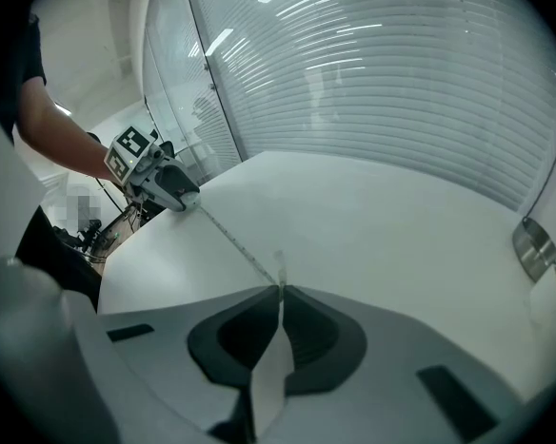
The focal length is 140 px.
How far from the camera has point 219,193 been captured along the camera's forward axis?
316mm

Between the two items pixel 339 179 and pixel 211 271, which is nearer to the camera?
pixel 211 271

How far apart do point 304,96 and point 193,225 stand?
432 millimetres

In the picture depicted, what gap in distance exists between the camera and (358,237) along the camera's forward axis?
148mm

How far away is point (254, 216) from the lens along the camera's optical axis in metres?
0.221

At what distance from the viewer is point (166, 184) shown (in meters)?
0.287

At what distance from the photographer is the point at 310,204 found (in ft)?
0.681

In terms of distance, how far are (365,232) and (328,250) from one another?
0.161 feet

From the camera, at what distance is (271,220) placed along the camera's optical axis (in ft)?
0.671

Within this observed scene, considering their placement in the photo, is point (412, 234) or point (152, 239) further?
point (152, 239)

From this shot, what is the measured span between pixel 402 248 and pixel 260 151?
628 millimetres

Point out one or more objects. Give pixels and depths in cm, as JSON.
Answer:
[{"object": "tape", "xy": [231, 239], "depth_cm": 19.5}]

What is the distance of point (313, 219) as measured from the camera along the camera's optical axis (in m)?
0.185

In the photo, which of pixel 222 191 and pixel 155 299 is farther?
pixel 222 191

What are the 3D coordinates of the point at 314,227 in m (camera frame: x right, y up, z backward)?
(0.045, -0.007, -0.175)

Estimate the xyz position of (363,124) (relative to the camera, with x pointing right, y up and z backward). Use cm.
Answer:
(20.5, 23.5, -27.2)

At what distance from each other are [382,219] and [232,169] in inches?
16.23

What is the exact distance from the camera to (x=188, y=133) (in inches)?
41.55
